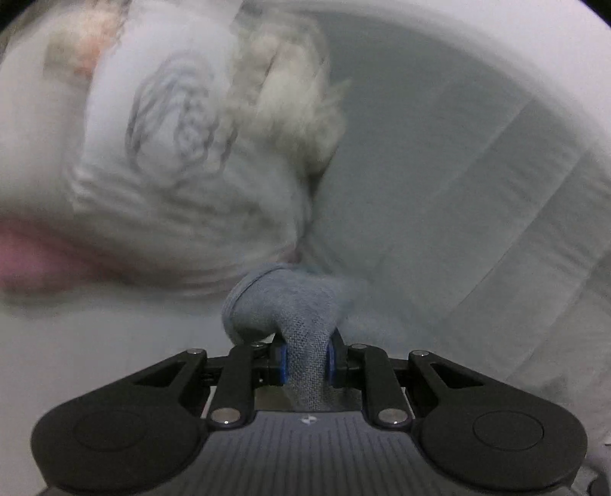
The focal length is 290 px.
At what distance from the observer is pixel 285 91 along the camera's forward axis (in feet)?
1.119

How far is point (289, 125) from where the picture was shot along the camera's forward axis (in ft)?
1.278

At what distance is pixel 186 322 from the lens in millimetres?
319

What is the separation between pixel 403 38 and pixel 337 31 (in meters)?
0.201

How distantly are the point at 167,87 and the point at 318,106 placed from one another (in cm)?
22.7

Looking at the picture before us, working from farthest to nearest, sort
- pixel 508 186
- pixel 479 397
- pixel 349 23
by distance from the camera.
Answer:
1. pixel 349 23
2. pixel 508 186
3. pixel 479 397

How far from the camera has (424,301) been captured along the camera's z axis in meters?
0.432

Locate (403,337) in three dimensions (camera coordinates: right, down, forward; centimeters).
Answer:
(15.9, 12.1, 44.7)

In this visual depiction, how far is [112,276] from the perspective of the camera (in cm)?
29.1

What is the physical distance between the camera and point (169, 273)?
1.113ft

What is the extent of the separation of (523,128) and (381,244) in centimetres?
35.7

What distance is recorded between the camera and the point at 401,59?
471mm

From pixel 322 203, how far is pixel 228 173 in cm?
22.7

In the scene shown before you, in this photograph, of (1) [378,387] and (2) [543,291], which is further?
(2) [543,291]

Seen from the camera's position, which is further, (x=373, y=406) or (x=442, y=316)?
(x=442, y=316)

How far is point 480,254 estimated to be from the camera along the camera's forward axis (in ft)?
1.281

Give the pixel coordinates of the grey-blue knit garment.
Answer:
[305,305]

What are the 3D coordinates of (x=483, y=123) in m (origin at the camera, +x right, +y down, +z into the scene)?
(0.315, -0.254, 0.393)
